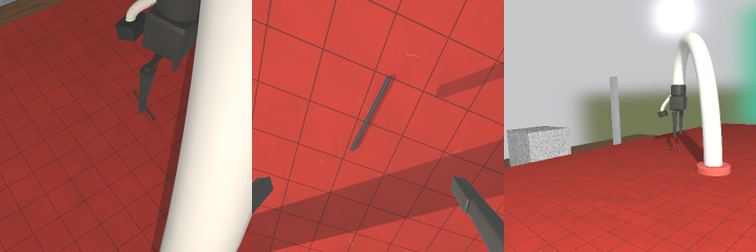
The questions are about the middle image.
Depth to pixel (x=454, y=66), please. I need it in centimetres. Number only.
12
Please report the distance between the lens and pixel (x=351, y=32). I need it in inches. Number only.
5
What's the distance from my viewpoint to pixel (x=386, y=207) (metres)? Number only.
0.17
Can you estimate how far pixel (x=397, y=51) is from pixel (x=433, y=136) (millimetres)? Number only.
75
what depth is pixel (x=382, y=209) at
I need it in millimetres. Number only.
169
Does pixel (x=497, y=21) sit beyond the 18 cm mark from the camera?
Nope
